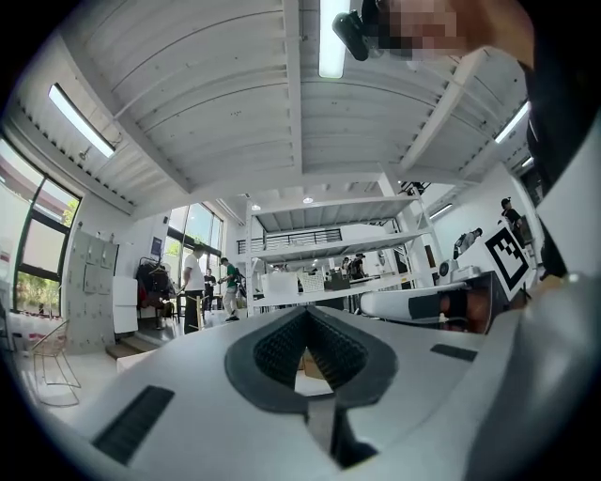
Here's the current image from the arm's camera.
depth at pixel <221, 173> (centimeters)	203.5
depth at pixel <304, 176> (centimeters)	208.8
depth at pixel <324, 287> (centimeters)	150.3
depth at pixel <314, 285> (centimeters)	146.1
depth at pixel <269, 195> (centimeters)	717.5
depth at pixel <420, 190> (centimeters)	381.0
